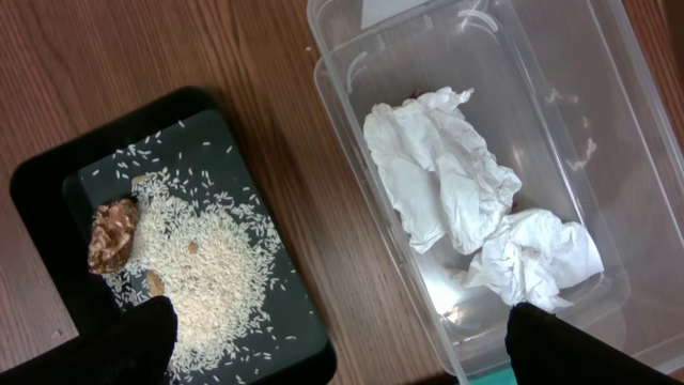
Question: How far in front of the end effector tip, along its axis, is the black tray located at (58, 191) (inches)? Digits only.
Answer: 8.2

Question: is the black tray located at (58, 191) left of the jaws
Answer: yep

